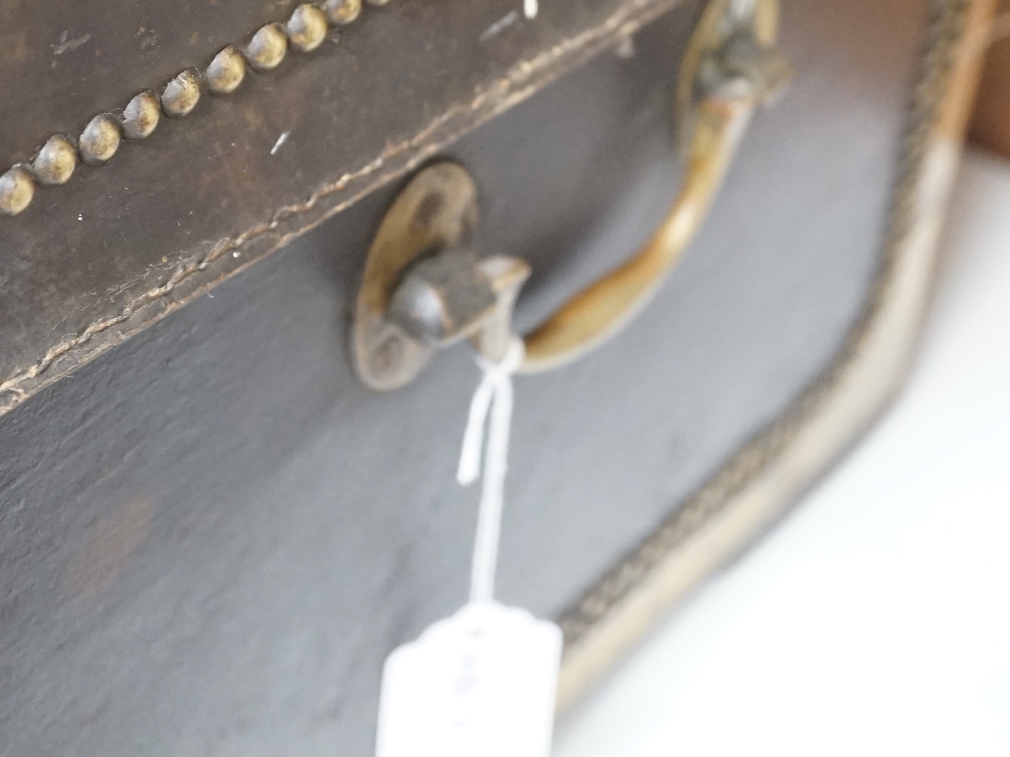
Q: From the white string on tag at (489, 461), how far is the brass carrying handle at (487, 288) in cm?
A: 7.7
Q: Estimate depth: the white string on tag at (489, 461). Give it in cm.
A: 64.7
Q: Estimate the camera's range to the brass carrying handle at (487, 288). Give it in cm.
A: 58.2
